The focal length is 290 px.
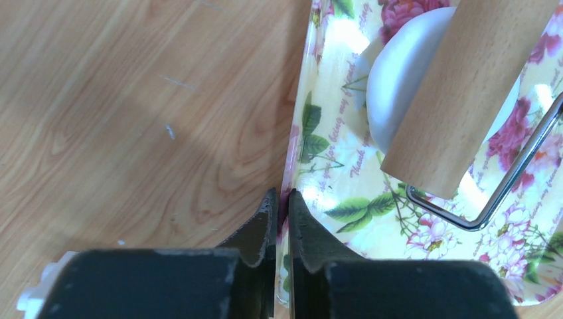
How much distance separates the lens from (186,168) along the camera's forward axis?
14.0 cm

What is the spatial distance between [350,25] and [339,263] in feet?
0.413

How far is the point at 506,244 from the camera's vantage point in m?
0.191

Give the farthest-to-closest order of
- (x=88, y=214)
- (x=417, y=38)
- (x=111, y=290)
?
(x=88, y=214)
(x=417, y=38)
(x=111, y=290)

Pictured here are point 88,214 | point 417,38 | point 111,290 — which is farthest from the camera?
point 88,214

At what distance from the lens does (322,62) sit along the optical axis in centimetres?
13.4

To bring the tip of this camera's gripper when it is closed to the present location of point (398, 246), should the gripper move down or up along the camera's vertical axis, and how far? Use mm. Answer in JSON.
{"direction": "down", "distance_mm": 34}

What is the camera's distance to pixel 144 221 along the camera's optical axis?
14.4cm

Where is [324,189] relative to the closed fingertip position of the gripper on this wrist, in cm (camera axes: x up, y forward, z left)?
(0.3, 0.5, -2.2)

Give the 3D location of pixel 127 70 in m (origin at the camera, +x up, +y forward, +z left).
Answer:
(0.040, 0.122, 0.068)

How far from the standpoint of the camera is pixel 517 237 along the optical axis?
0.627ft

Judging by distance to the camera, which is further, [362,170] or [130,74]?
[362,170]

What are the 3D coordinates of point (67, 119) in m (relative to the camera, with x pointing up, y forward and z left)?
(0.019, 0.123, 0.095)

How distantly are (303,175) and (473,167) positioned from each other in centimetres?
10.1

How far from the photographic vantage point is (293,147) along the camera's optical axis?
14.2cm

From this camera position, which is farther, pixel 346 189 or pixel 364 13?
pixel 346 189

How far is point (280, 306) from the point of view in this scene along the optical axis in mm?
90

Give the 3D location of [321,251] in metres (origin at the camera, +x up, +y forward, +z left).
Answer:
(-0.023, 0.075, -0.009)

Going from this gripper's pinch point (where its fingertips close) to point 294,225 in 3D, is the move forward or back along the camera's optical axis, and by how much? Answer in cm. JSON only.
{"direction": "back", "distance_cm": 5.2}

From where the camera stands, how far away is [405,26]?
0.385 feet

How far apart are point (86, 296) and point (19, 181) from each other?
0.455 ft

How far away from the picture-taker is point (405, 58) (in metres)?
0.117

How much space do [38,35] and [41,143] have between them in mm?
45

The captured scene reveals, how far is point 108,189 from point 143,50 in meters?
0.067

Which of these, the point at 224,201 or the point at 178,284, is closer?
the point at 178,284

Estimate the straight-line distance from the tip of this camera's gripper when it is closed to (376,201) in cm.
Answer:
5.4

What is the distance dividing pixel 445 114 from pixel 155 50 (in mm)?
120
